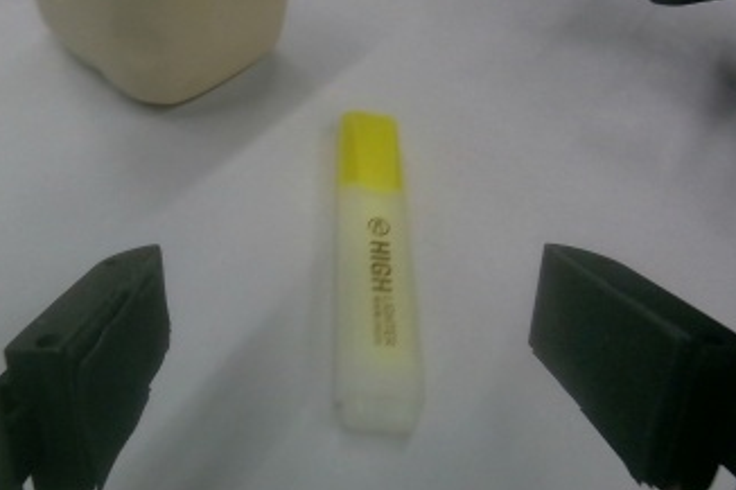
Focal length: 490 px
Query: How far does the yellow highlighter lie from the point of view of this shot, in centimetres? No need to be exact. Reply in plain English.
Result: The camera's distance to the yellow highlighter comes out to 14 centimetres.
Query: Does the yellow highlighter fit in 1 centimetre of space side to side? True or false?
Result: False
